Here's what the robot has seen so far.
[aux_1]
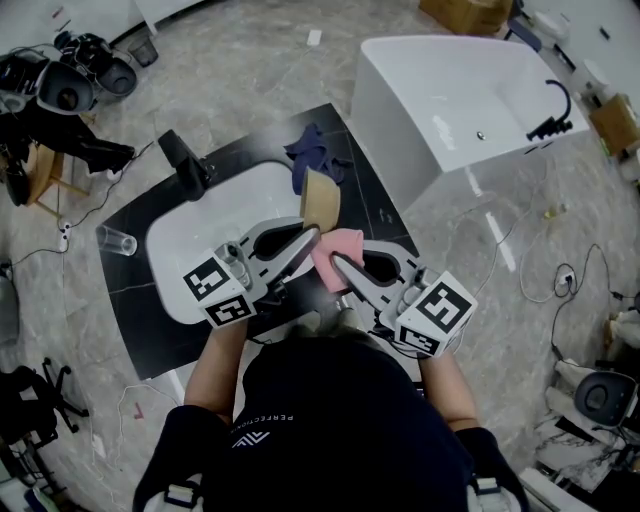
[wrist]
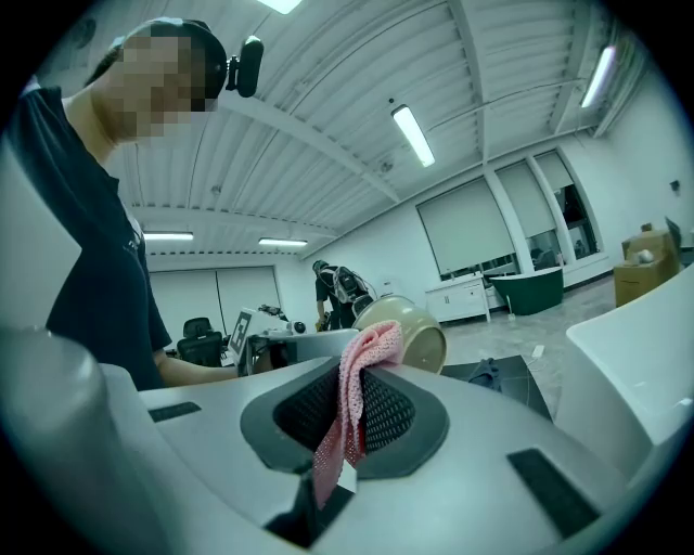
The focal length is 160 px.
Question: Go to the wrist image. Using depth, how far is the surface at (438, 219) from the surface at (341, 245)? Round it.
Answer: 8 feet

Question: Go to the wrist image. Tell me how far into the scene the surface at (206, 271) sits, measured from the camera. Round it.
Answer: 11 feet

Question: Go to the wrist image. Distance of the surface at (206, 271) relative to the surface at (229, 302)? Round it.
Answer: 3 feet

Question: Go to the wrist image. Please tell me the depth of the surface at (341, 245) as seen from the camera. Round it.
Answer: 15 feet

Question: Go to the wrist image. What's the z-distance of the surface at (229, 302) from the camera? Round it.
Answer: 12 feet

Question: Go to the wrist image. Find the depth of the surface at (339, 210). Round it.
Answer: 11 feet

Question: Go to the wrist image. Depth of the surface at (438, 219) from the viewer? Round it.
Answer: 10 feet

